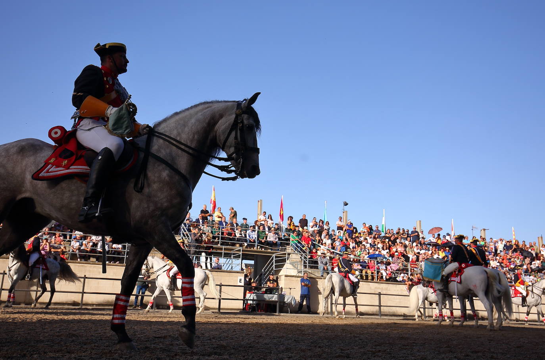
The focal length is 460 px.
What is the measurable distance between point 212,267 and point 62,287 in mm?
6752

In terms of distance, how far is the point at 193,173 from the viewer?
5816mm

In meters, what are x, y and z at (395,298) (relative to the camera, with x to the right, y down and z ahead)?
(6.52, 6.28, 24.58)

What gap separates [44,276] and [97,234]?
12.8 m

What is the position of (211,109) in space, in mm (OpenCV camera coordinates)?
(-811, -935, 6129)

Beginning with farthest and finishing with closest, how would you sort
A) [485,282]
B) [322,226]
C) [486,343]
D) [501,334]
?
1. [322,226]
2. [485,282]
3. [501,334]
4. [486,343]

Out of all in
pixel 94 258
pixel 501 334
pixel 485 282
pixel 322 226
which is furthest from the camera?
pixel 322 226

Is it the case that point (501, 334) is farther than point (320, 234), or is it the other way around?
point (320, 234)

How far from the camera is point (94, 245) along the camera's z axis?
2047 centimetres

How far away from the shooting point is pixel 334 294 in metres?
20.2

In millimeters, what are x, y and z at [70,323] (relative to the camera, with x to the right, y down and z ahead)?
(-3845, 2726, 8789)

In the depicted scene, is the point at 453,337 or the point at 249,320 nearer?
the point at 453,337

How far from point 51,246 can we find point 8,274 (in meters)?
4.19

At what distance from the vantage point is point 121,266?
19.8m

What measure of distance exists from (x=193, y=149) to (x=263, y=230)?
20.5m

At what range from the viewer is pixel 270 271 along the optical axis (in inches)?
1019

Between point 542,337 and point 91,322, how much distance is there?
9.82m

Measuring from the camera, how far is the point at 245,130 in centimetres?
585

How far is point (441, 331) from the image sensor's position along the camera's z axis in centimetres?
1103

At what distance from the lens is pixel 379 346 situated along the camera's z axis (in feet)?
22.1

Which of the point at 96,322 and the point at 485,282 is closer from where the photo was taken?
the point at 96,322

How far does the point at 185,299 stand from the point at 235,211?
67.2 feet

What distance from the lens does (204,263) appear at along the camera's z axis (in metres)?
22.7
